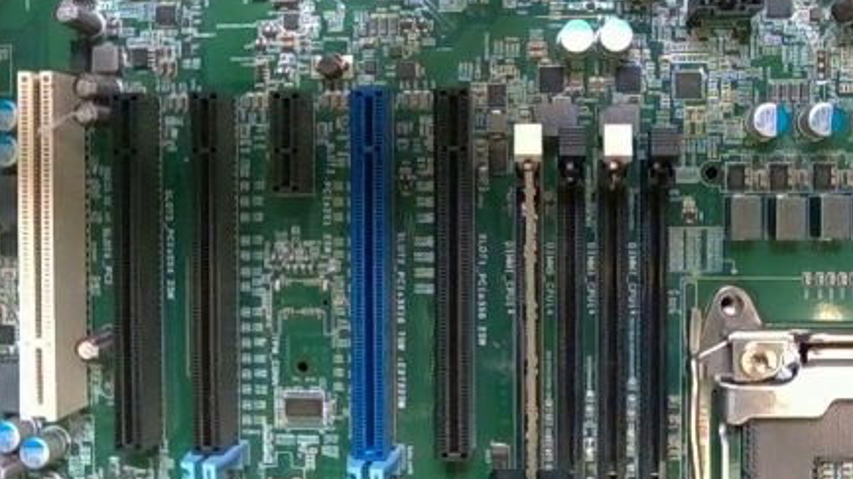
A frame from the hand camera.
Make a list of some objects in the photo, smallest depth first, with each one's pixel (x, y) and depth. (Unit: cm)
1. white expansion slot: [52, 184]; 19.1 cm
2. blue expansion slot: [371, 115]; 19.3 cm
3. black memory slot: [572, 280]; 19.3 cm
4. black expansion slot: [454, 184]; 19.3 cm
5. black expansion slot: [290, 111]; 19.6 cm
6. black expansion slot: [134, 123]; 19.6 cm
7. black expansion slot: [213, 280]; 19.9 cm

